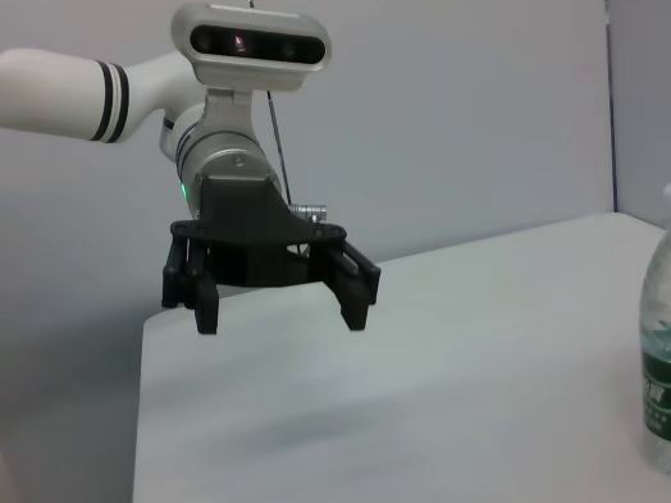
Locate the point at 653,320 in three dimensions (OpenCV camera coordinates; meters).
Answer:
(0.187, 0.041, 0.459)

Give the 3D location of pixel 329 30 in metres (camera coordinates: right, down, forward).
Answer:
(-0.006, -0.242, 0.856)

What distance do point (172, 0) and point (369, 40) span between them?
0.703 feet

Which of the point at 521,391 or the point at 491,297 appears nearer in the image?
the point at 521,391

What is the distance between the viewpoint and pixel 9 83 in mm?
495

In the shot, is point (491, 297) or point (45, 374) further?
point (45, 374)

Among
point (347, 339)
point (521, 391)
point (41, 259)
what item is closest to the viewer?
point (521, 391)

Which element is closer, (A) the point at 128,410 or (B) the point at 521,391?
(B) the point at 521,391

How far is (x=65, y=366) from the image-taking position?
2.985 ft

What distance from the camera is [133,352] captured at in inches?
36.12

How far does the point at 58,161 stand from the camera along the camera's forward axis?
839 mm

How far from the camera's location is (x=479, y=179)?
940mm

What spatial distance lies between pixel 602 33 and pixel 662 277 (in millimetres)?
541

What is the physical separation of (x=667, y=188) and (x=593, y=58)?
0.526 m

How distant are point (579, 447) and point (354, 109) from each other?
491 mm

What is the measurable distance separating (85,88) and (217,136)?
10.1 cm

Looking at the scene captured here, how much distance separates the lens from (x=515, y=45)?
0.895 metres

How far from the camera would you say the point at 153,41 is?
821mm

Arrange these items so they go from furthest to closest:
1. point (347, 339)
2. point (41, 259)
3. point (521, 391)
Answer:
1. point (41, 259)
2. point (347, 339)
3. point (521, 391)

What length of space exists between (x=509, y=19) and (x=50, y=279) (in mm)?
592

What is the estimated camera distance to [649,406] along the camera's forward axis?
1.560 feet

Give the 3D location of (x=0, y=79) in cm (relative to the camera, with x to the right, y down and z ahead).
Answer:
(-20.8, -10.7, 49.1)

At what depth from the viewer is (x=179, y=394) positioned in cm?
68.5
